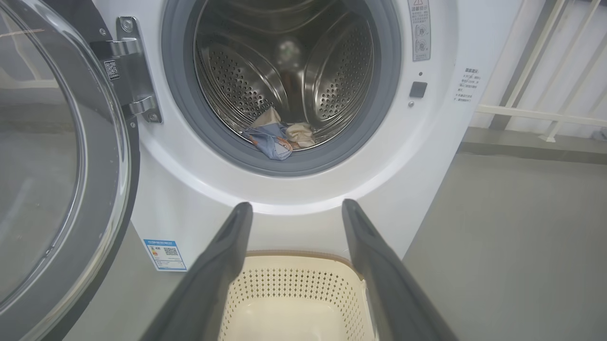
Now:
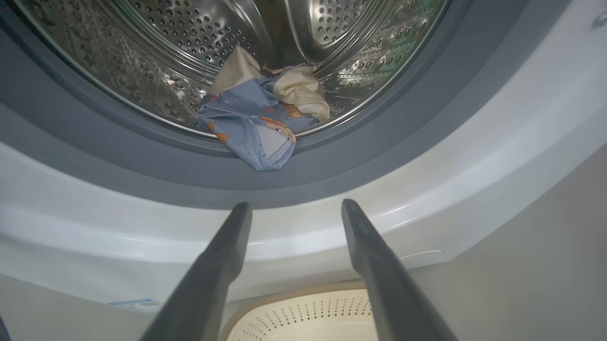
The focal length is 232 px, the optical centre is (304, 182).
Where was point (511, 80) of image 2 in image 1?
[381, 125]
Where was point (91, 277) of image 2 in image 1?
[159, 202]
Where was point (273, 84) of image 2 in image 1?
[286, 128]
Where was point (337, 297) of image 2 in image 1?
[303, 269]
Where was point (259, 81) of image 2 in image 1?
[279, 125]
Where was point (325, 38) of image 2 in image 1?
[323, 115]
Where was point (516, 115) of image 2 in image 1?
[391, 143]
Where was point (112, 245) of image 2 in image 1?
[187, 178]
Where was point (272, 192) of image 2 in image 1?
[276, 166]
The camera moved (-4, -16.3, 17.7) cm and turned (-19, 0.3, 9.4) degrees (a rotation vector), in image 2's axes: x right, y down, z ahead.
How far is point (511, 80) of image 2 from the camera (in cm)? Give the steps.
In image 1: (381, 125)
Lens distortion: too large to triangulate
Depth ≈ 14.8 cm
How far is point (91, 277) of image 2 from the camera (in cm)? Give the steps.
In image 1: (159, 202)
Lens distortion: too large to triangulate
Depth ≈ 24.4 cm
